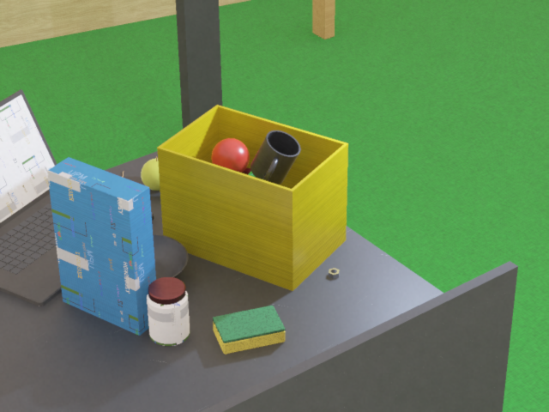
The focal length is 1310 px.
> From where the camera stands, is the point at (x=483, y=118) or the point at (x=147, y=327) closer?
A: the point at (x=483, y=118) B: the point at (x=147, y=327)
B
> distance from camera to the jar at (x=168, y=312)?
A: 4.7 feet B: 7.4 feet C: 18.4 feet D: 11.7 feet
B
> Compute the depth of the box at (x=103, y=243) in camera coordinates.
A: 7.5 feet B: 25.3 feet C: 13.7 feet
A
